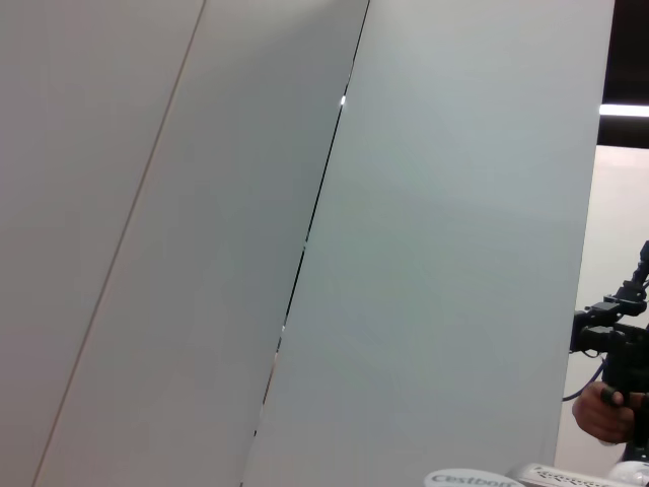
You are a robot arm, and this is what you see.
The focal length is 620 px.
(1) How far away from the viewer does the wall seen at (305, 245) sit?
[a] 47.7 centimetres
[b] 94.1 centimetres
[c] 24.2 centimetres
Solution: b
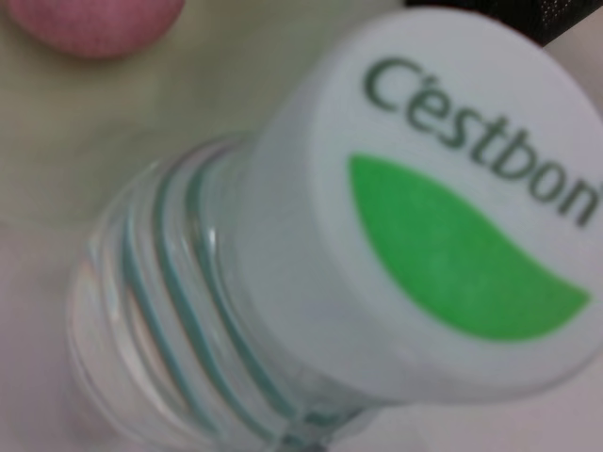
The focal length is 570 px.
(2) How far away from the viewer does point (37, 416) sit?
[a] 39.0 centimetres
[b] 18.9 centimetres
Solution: b
